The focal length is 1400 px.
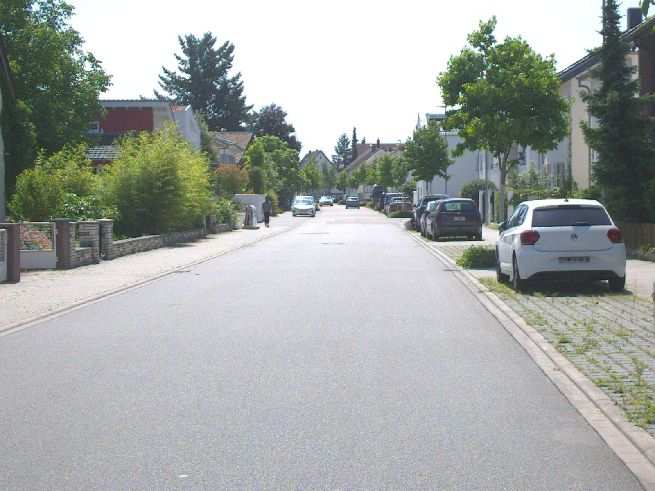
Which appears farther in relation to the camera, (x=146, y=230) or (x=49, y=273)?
(x=146, y=230)

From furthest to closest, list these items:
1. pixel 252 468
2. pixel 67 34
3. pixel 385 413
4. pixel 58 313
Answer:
pixel 67 34
pixel 58 313
pixel 385 413
pixel 252 468

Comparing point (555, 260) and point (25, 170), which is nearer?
point (555, 260)

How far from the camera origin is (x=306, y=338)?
588 inches

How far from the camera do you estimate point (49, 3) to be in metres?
52.9

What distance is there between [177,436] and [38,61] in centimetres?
4048

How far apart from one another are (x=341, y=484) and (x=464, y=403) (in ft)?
10.4

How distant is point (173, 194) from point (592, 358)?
32.9m

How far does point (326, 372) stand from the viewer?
483 inches

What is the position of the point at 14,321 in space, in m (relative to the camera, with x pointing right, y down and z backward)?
(-3.90, 0.94, -17.55)

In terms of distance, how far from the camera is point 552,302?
19761mm

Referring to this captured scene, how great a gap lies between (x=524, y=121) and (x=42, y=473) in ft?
74.1

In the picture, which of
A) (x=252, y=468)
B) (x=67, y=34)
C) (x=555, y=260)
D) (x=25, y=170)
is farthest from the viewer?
(x=67, y=34)

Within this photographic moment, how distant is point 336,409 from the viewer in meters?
10.1

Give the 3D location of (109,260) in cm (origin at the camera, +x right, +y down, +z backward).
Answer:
(-508, 34, -3277)

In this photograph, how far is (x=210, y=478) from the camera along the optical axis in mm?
7758

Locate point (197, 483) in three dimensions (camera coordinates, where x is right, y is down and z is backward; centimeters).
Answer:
(-71, 129, -769)

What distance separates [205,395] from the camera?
10.8 meters

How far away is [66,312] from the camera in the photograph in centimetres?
1896

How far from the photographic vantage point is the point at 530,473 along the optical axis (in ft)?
26.5

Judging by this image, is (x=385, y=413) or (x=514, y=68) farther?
(x=514, y=68)

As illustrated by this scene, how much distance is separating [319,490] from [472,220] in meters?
41.5

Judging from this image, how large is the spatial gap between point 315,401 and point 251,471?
104 inches
